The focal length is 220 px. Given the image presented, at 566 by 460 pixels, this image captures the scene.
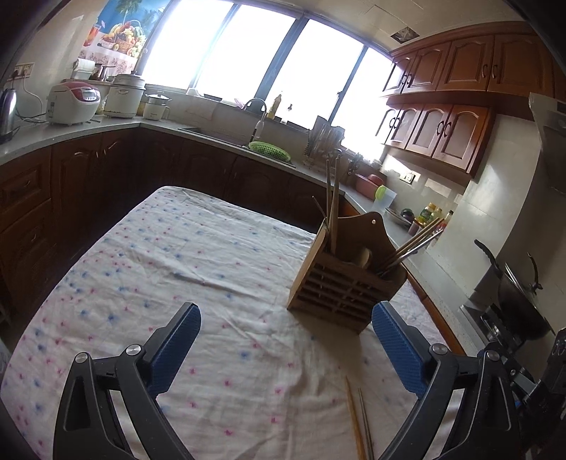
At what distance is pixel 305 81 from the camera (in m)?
1.713

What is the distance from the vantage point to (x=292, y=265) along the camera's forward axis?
1.650ft

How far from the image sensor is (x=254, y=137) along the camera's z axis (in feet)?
5.443

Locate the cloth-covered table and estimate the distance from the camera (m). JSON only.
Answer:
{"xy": [177, 269], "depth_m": 0.338}

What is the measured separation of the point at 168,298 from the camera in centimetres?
28.2

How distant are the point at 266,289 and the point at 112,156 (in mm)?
1385

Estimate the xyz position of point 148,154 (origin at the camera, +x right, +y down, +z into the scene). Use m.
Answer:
(-0.967, -0.616, 1.237)

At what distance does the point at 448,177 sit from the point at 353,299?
1.512 m

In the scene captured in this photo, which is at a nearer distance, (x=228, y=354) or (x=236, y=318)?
(x=228, y=354)

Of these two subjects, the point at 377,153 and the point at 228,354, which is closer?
the point at 228,354

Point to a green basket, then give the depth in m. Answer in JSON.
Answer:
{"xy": [269, 149], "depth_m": 1.428}

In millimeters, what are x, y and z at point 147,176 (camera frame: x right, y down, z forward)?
(-999, -475, 1312)

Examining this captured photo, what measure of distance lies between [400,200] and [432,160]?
2.087 feet

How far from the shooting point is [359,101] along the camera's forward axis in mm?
1821

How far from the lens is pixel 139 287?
26.9cm

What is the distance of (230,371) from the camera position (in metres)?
0.231

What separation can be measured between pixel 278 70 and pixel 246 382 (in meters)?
2.289

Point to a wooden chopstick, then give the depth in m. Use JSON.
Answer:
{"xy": [356, 421], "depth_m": 0.216}

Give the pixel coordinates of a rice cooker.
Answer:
(73, 103)

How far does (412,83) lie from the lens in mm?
1213

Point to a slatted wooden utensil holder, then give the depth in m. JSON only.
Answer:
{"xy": [345, 287], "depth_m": 0.347}

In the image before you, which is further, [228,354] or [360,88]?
[360,88]
